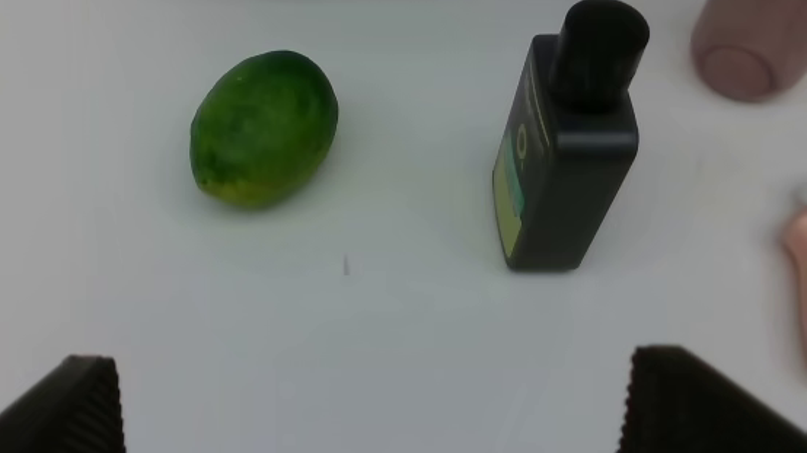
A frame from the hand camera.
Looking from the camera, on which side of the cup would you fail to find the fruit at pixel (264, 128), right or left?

Right

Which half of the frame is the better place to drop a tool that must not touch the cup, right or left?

Left

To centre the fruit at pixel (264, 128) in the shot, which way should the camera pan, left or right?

Left

